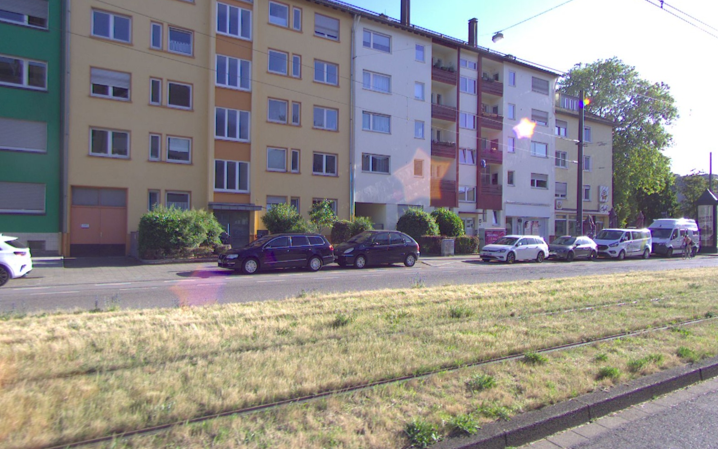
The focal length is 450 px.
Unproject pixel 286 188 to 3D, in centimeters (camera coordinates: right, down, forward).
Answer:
(-450, -213, 2775)

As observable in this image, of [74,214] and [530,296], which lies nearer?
[530,296]

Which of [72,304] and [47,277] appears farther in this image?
[47,277]

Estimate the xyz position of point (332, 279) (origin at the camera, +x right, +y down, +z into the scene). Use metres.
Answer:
(-0.80, 1.58, 13.50)

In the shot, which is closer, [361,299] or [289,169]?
[361,299]

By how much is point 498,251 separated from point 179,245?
17.0m

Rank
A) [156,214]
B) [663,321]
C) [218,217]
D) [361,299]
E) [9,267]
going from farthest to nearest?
[218,217], [156,214], [9,267], [361,299], [663,321]

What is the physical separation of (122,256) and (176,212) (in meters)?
3.16

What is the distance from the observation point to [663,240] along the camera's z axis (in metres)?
34.8

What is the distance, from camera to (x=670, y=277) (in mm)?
12390

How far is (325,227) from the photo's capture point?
1153 inches

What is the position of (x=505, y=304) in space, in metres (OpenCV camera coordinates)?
(2.50, 1.32, 7.92)

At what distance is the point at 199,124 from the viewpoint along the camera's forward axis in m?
24.7

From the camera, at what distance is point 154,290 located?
10.5 m

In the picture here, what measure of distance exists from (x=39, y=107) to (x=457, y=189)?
29.8 m

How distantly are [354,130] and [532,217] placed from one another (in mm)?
19901

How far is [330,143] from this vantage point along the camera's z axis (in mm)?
29502

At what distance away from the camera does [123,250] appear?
22.6m

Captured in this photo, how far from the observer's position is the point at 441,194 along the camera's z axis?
3525 cm

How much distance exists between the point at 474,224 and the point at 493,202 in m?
2.90

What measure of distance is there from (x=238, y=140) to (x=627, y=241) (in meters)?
26.5

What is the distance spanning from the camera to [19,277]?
13.2 metres

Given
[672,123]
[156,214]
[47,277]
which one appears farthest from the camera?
[672,123]
